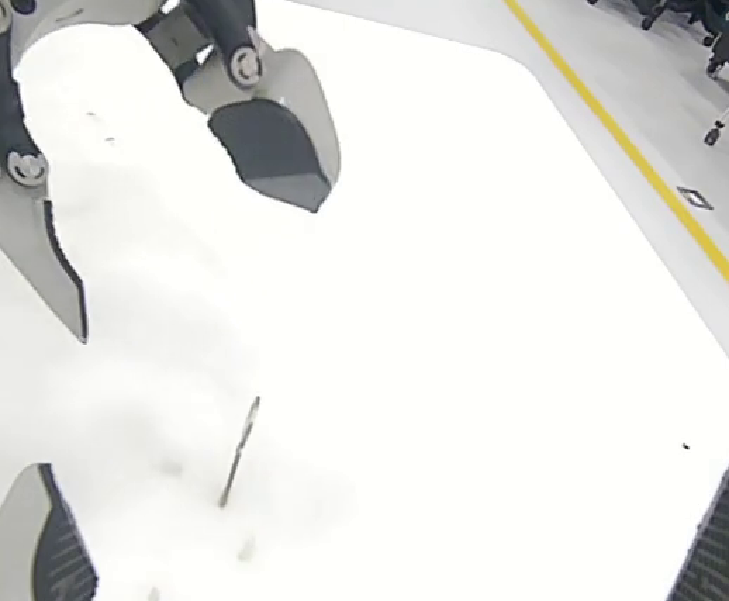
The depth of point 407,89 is 0.52m.
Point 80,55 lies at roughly 0.42m from the camera.
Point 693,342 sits 0.39m from the camera.
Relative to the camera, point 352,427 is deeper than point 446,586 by 0.04m.
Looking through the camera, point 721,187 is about 2.79m away.
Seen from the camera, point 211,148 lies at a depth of 0.38m.
